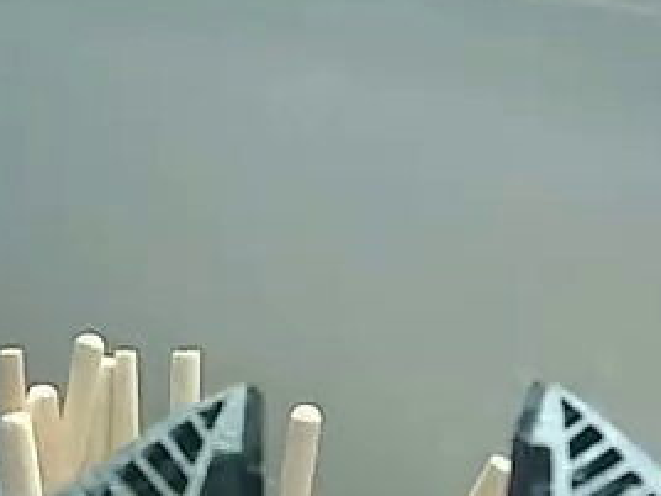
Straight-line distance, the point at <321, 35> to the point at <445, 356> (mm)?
The distance is about 122 millimeters.
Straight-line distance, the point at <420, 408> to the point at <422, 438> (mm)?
The distance is about 12 millimeters.
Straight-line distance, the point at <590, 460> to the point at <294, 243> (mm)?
The distance is about 295 millimeters.
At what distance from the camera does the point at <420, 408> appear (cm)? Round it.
The camera is 41 centimeters from the point at <420, 408>.
